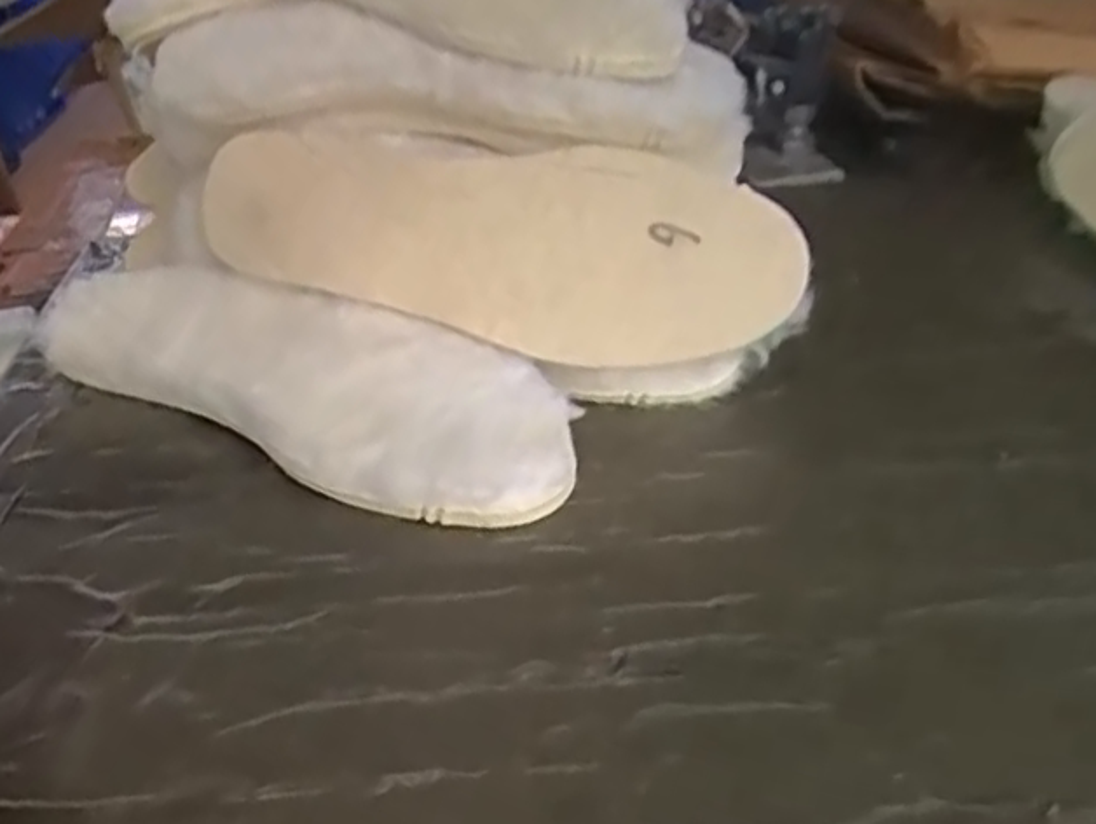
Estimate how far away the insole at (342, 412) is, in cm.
43.9
